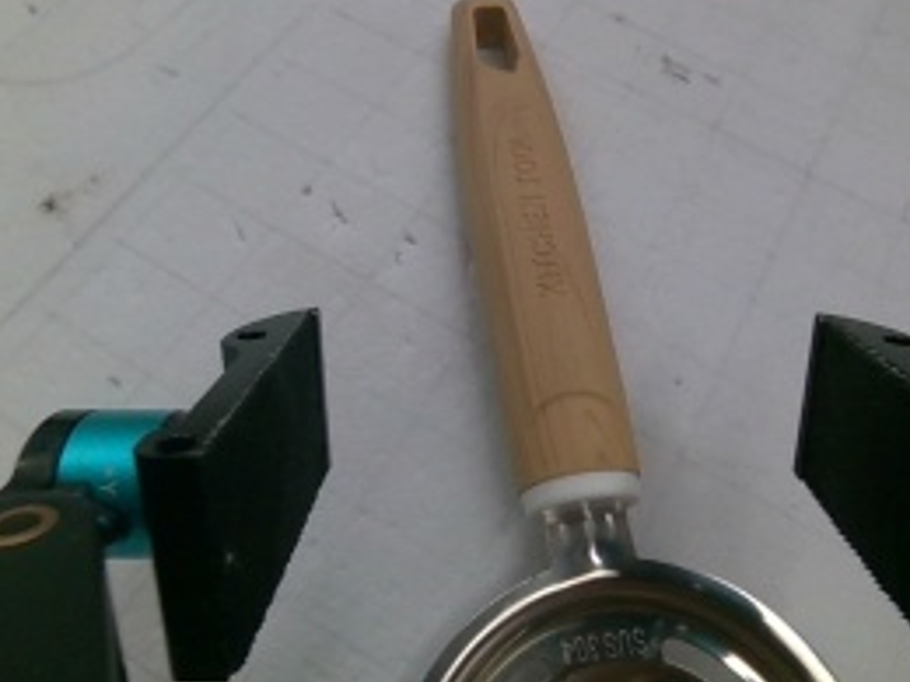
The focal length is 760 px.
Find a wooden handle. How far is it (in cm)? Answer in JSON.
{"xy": [565, 403], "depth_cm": 12.7}
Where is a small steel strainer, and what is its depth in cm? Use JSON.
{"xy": [628, 648], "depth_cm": 12.0}
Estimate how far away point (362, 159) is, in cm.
16.9
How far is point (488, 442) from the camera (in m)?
0.144
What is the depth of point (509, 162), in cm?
15.2
